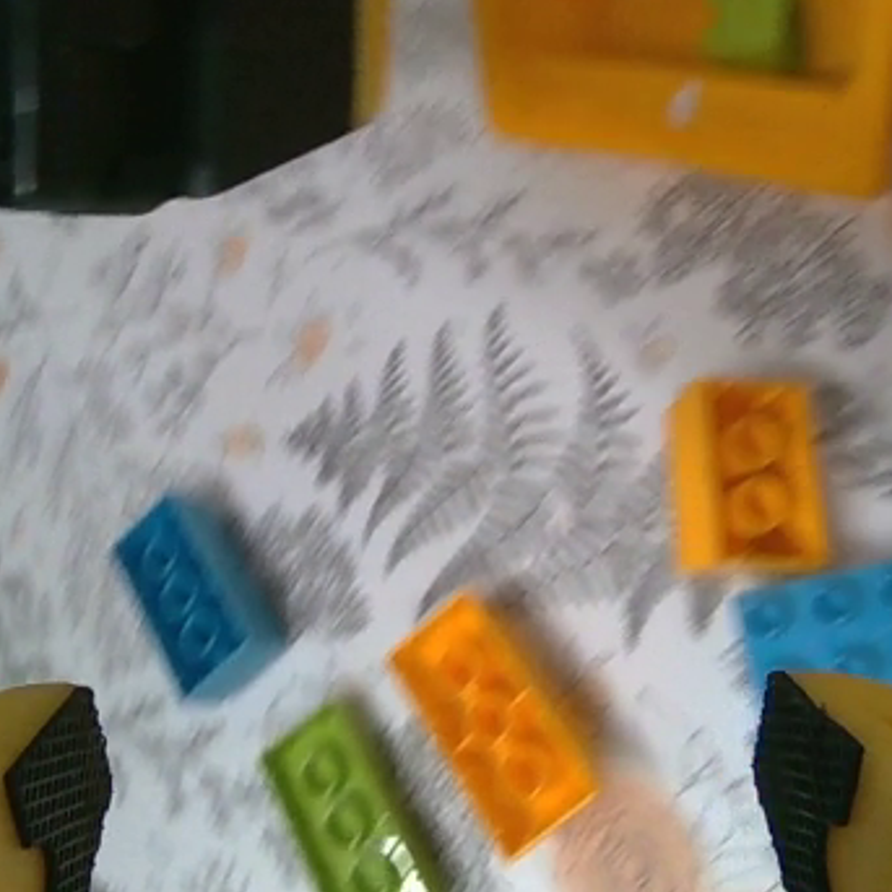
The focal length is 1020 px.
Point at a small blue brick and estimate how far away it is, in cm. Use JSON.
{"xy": [206, 607], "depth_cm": 32.9}
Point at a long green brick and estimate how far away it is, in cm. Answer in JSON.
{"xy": [362, 841], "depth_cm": 28.9}
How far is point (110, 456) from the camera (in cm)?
39.3
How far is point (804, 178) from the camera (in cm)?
26.5
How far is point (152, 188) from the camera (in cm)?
15.8
